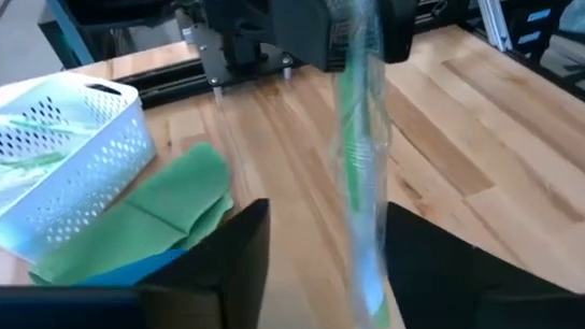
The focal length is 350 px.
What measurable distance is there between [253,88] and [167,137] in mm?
141

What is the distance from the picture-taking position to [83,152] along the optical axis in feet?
1.058

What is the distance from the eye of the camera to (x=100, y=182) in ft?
1.161

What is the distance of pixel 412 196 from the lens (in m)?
0.350

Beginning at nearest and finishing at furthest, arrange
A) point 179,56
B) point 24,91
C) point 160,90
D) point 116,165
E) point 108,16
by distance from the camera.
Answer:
1. point 108,16
2. point 116,165
3. point 24,91
4. point 160,90
5. point 179,56

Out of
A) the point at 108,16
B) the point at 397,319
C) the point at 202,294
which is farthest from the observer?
the point at 397,319

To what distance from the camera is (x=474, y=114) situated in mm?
425

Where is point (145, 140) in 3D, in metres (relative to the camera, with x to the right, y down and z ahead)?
(-0.169, -0.028, 0.400)

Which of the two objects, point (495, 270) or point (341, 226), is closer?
point (495, 270)

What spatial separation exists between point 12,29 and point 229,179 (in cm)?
369.2

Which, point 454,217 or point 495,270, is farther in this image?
point 454,217

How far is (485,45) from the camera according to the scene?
53.3 cm

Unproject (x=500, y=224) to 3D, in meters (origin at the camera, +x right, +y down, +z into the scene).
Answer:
(0.193, 0.055, 0.319)

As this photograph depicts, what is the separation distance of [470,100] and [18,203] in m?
0.492

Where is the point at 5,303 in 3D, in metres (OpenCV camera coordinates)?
(-0.028, 0.014, 0.034)

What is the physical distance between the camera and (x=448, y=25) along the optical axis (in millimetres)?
582

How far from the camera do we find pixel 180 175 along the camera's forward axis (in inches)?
15.03

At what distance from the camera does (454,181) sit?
14.09 inches

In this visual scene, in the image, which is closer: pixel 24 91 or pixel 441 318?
pixel 441 318

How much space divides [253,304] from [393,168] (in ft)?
1.047

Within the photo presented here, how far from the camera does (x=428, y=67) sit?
0.506m

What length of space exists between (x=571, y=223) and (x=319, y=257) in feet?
0.759

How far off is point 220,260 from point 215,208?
11.73 inches
